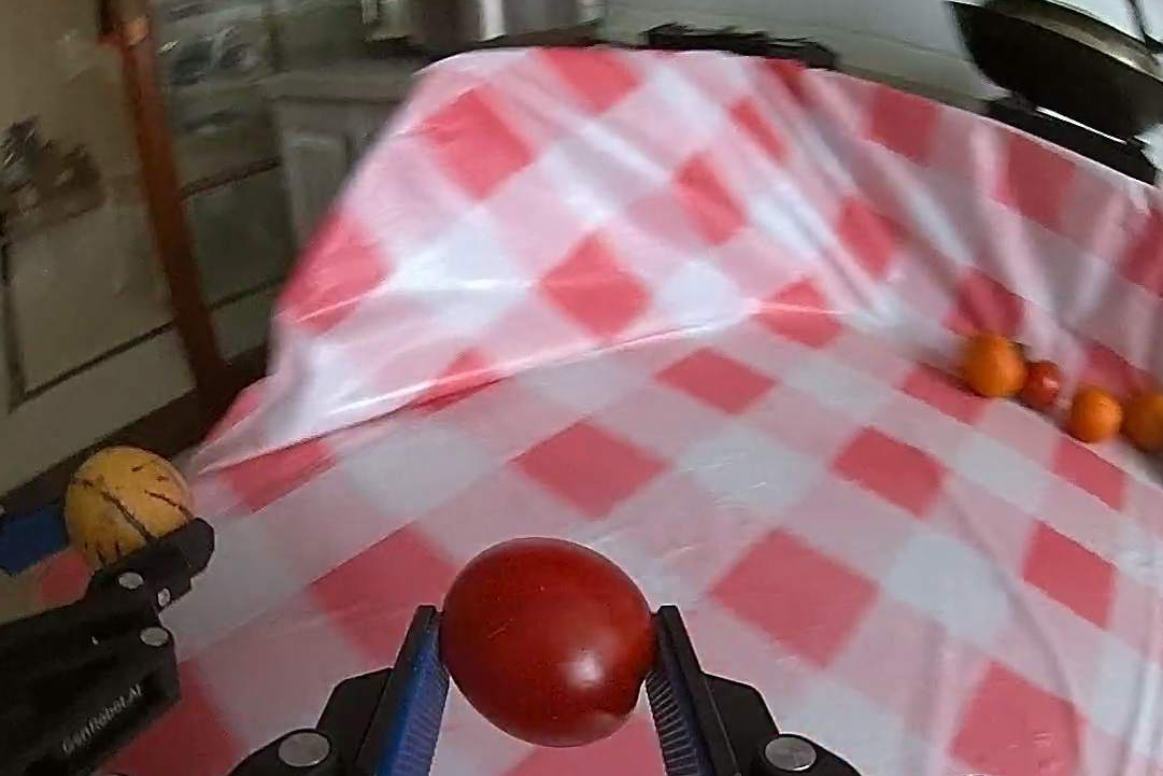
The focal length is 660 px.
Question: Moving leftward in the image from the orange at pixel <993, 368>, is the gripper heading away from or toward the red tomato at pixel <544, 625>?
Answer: Toward.

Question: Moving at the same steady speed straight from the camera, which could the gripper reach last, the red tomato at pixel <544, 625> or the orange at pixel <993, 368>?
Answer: The orange.

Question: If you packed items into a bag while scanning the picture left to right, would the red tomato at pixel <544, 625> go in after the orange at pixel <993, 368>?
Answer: No.

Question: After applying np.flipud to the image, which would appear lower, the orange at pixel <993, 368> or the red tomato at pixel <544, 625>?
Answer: The orange.

